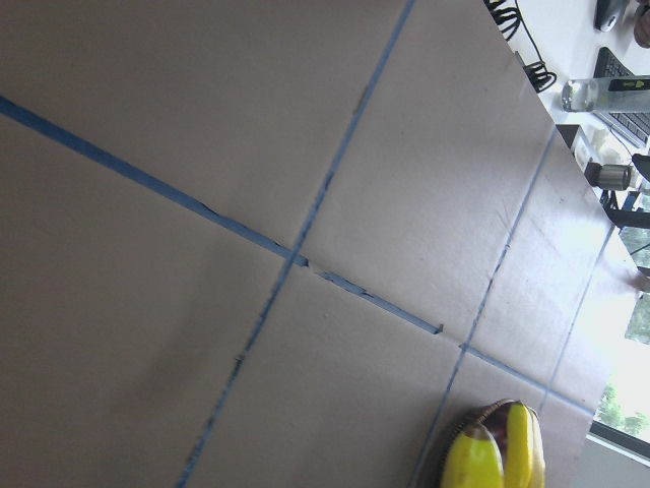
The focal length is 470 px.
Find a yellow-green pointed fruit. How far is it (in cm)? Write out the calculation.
Pixel: (518, 434)
Opposite edges: (506, 444), (533, 446)
Size in pixels = √((533 − 506)² + (446 − 444)²) = 27 px
Physical size ≈ 4.1 cm
Distance = focal length × physical size ÷ size in pixels = 470 × 4.1 ÷ 27 = 71.4 cm
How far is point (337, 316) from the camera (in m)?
0.52
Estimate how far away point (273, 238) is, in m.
0.45
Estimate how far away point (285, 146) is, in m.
0.43
